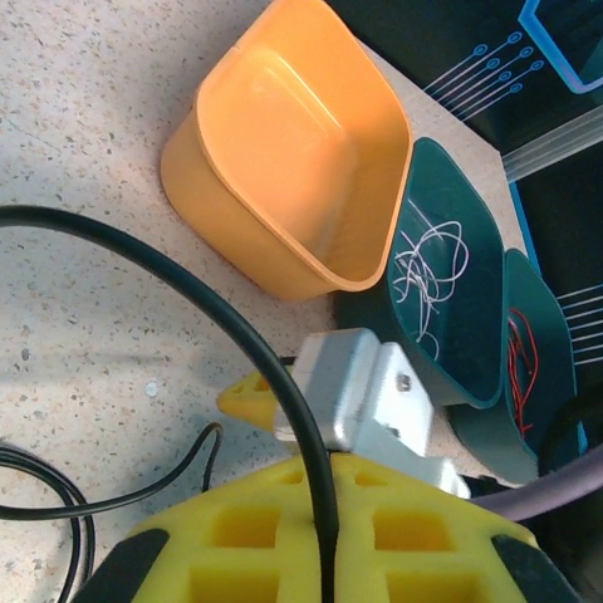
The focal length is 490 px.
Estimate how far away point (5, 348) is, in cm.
21.7
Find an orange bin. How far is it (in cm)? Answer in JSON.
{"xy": [284, 166], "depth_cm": 39.7}
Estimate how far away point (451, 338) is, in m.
0.481
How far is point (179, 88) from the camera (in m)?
0.343
